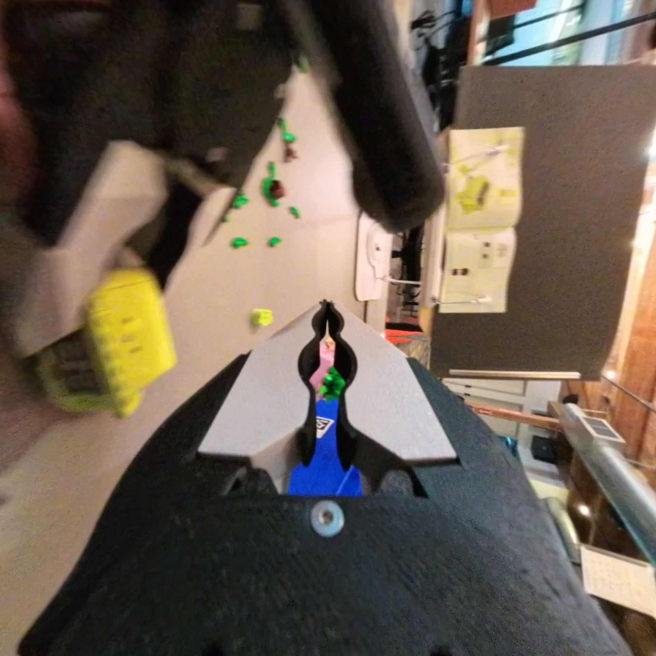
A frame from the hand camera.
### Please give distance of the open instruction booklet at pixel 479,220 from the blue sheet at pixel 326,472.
40.8 cm

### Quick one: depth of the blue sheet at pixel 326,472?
27.7 cm

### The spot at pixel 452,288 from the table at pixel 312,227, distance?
24.9 cm

